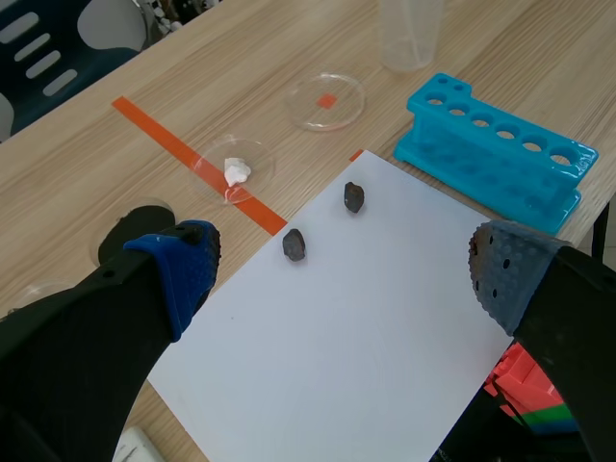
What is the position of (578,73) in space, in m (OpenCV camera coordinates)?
(0.303, -0.187, 0.425)

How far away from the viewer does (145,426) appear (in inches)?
11.25

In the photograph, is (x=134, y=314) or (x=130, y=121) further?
(x=130, y=121)

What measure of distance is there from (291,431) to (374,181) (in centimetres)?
23.7

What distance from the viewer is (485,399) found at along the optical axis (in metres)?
0.284

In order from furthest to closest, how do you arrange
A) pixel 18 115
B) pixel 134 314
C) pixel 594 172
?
pixel 18 115 > pixel 594 172 > pixel 134 314

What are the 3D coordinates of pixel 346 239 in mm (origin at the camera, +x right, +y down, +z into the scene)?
(33, 1, 348)

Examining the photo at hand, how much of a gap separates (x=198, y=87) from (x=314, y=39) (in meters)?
0.171

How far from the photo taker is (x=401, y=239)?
13.42 inches

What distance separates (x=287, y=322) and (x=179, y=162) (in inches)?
9.20

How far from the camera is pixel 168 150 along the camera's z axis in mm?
442

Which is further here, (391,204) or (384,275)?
(391,204)

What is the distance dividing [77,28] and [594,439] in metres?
1.352

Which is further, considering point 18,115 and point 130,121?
point 18,115

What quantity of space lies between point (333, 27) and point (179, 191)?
0.326 metres

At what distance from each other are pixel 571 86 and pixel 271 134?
1.107 ft

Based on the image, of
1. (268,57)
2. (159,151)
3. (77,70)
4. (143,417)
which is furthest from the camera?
(77,70)

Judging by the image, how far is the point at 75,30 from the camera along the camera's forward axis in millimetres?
1041

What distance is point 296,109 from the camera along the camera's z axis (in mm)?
448

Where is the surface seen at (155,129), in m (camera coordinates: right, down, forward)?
(-0.192, -0.134, 0.465)

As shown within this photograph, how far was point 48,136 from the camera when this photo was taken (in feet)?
1.589

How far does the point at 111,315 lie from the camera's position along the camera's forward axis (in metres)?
0.078

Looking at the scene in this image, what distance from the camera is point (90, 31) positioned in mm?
1598
